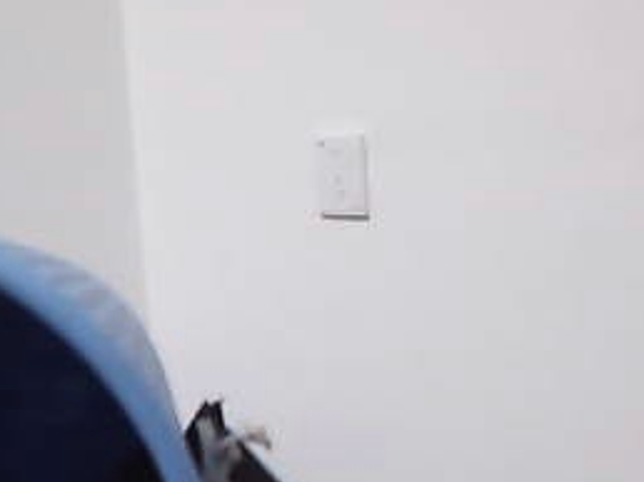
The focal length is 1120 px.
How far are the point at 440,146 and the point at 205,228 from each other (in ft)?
1.206

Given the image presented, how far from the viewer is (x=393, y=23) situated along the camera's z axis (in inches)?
40.89

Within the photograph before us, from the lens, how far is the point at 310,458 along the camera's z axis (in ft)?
4.052

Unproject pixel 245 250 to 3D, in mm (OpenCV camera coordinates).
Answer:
(-85, 11, 1251)

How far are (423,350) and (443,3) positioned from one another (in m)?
0.324

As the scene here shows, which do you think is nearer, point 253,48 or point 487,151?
point 487,151

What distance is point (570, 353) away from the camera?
3.153 feet

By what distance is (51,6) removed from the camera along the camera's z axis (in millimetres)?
1233

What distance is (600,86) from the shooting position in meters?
0.897

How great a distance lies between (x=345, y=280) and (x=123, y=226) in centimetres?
32.0

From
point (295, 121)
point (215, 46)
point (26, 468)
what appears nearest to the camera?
point (26, 468)

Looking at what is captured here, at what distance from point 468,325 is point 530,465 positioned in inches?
5.24

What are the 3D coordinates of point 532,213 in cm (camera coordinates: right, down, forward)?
(17.5, -2.3, 96.6)

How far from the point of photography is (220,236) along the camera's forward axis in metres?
1.278

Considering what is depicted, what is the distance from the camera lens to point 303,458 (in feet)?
4.085

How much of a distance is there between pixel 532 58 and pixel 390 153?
7.19 inches

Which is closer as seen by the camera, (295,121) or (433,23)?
(433,23)

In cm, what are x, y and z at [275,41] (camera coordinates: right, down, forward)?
(-4.8, -20.5, 115.5)

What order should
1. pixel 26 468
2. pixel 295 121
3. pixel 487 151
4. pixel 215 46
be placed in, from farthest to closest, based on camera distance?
1. pixel 215 46
2. pixel 295 121
3. pixel 487 151
4. pixel 26 468

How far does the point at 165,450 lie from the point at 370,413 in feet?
3.493

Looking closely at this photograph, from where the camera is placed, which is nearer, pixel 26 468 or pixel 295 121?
pixel 26 468

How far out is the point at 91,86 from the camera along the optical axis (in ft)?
4.183

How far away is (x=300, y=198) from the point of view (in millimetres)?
1169
